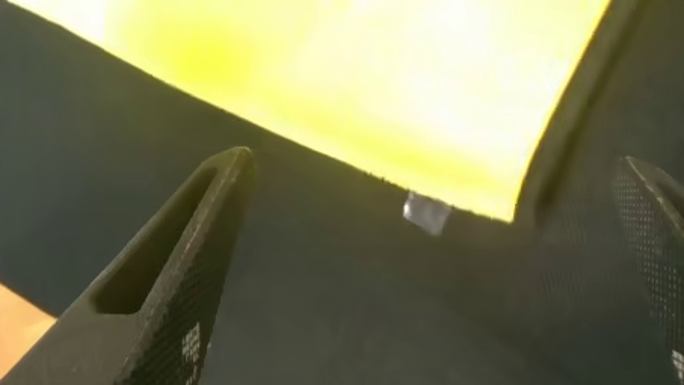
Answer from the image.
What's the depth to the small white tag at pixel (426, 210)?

Approximately 20.4 centimeters

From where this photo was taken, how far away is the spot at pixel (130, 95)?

Approximately 25.3 centimeters

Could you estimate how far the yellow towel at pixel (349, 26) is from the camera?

Approximately 18.8 centimeters

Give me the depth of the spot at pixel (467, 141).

Approximately 18.1 centimeters

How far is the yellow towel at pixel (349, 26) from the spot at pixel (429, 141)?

Approximately 5.4 centimeters

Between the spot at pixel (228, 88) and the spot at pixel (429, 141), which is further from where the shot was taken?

The spot at pixel (228, 88)

